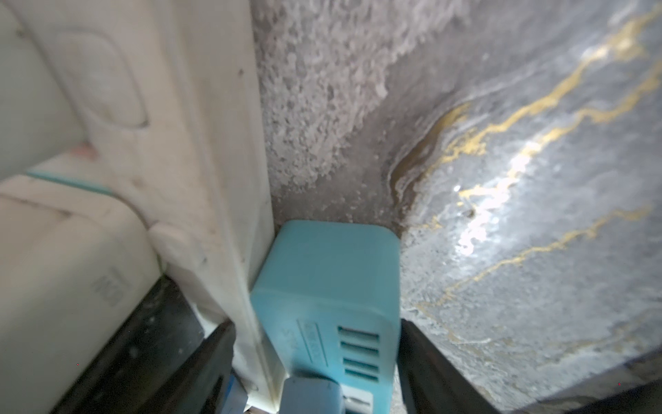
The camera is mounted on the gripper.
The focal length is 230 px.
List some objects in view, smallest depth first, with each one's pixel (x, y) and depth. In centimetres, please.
- black plastic object: [195, 386]; 6.5 cm
- black plastic object: [430, 384]; 6.6 cm

